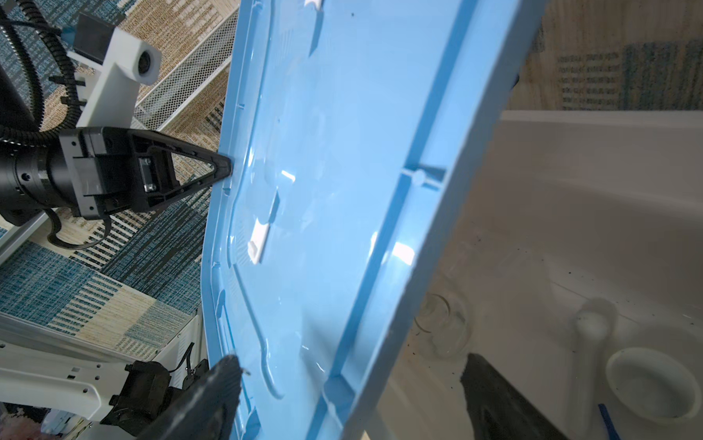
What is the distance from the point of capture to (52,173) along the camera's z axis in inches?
8.54

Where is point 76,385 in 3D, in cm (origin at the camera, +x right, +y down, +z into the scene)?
(-38.7, 21.8, 37.2)

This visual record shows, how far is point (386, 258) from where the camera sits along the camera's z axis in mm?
76

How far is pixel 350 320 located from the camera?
0.088 meters

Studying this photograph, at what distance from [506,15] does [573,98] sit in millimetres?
431

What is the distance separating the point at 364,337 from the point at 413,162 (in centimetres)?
5.1

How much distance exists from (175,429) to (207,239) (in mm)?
245

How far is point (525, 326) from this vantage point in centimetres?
27.6

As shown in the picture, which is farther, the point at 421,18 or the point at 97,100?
the point at 97,100

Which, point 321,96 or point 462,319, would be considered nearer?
point 321,96

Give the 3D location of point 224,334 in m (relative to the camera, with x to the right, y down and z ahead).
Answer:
(-0.101, 0.086, 0.211)

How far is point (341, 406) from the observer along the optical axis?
0.081m

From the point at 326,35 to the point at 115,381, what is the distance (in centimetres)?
55.5

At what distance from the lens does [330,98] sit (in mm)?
117

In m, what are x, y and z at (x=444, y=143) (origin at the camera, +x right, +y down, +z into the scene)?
(0.021, -0.016, 0.060)

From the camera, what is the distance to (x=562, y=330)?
0.843 feet

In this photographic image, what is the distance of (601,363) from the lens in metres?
0.228

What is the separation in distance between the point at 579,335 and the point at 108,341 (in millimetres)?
1003

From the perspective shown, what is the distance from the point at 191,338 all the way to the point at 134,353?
20.0cm

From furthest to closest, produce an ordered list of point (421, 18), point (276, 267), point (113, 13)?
point (113, 13) → point (276, 267) → point (421, 18)

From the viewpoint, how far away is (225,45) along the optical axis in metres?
0.557

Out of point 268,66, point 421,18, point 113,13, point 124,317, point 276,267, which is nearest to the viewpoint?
point 421,18

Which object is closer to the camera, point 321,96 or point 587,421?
point 321,96
